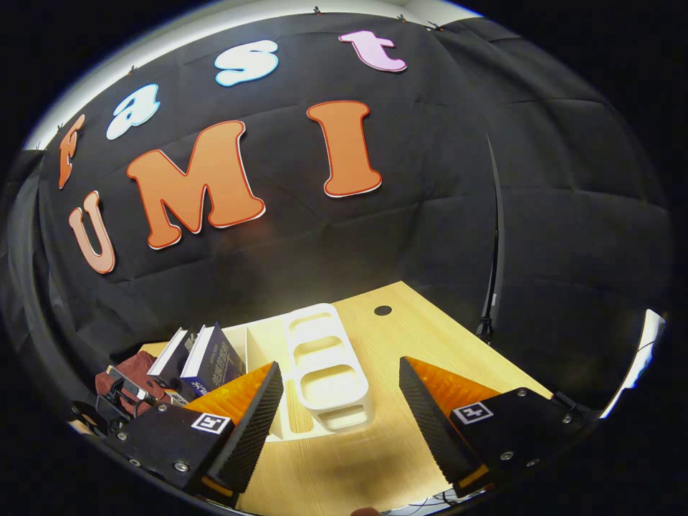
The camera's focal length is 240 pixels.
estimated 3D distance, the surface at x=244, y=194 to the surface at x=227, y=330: 37 cm
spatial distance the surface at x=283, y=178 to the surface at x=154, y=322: 70 cm
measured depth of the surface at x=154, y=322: 57 cm
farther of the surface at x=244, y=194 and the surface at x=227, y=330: The surface at x=244, y=194
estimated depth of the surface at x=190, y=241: 52 cm
